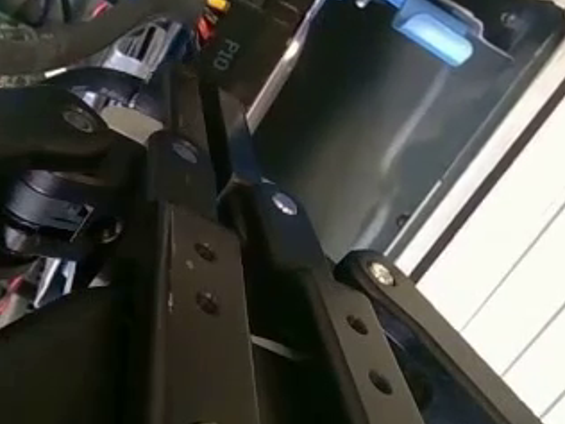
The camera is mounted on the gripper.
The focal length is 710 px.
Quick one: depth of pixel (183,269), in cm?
9.0 cm
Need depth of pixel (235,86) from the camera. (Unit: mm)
170 mm
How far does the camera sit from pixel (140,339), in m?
0.081 m
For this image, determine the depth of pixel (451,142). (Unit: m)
0.175 m
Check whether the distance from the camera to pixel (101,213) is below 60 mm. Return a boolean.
false
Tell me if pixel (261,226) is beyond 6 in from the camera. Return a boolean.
false
